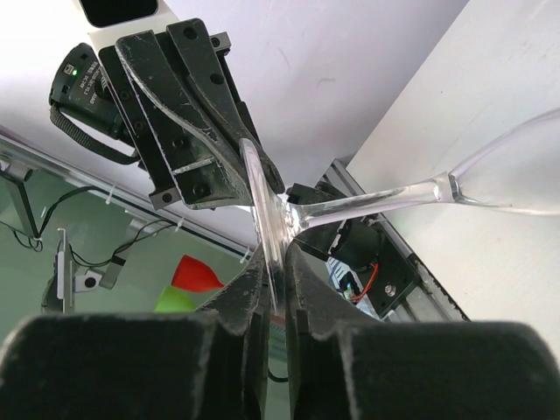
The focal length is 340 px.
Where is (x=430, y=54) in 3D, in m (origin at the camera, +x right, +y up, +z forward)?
(0.266, 0.279, 0.610)

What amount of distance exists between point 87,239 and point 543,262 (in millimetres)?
795

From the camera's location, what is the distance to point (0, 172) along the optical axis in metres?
0.557

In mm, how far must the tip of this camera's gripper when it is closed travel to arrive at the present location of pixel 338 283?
404

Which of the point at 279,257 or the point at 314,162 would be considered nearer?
the point at 279,257

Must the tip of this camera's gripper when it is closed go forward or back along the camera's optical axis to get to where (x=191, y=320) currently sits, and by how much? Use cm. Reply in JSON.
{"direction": "back", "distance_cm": 11.3}

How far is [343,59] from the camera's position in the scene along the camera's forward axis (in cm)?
66.2

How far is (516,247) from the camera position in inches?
12.38

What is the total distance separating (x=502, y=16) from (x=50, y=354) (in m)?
0.636

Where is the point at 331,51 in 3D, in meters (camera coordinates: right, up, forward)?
(0.093, 0.304, 0.653)

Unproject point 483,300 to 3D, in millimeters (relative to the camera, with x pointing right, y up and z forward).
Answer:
(189, -85, 319)

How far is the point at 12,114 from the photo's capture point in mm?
618

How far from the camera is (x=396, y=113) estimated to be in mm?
618

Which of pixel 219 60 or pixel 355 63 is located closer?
pixel 219 60

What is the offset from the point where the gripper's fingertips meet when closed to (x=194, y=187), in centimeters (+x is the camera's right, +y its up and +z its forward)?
(-5.0, 3.0, 5.2)

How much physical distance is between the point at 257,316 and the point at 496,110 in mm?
452

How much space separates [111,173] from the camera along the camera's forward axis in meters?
0.689

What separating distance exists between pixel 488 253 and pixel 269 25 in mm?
528

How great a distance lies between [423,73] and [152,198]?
1.840 feet

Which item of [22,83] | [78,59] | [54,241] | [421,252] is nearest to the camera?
[78,59]

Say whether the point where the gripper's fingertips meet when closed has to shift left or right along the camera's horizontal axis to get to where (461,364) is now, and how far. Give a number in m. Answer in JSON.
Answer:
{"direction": "right", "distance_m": 0.019}

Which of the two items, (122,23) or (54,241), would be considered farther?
(54,241)

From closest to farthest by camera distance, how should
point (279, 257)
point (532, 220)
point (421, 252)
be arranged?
point (279, 257)
point (532, 220)
point (421, 252)

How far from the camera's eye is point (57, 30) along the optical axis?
0.564 m

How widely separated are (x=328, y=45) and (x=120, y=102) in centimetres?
54.6

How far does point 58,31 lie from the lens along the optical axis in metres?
0.565

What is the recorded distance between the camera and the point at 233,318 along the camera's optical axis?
72mm
